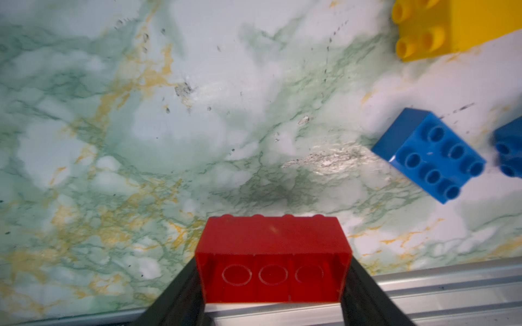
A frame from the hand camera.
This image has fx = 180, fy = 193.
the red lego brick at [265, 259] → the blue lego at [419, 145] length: 3.8 inches
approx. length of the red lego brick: 2.6 inches
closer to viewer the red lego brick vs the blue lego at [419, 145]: The red lego brick
